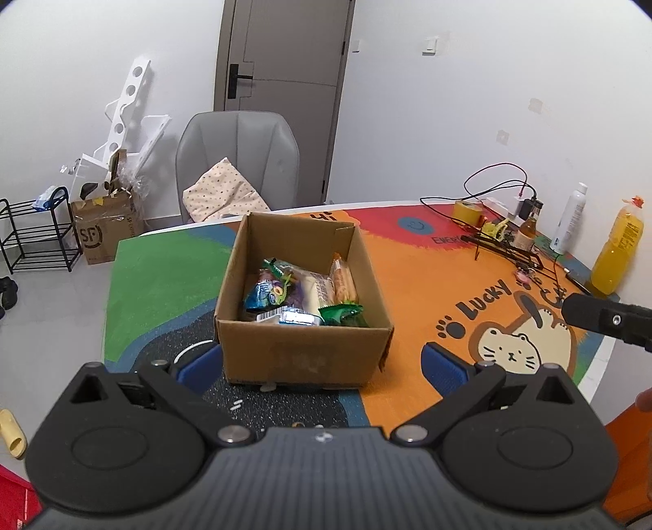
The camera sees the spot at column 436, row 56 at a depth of 1.13 m.
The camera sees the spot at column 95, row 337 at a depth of 1.13 m.
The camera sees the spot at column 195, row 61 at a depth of 1.42 m.
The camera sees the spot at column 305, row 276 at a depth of 0.38 m.
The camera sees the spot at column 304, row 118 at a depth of 1.97 m.
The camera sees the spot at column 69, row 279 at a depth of 1.40 m.
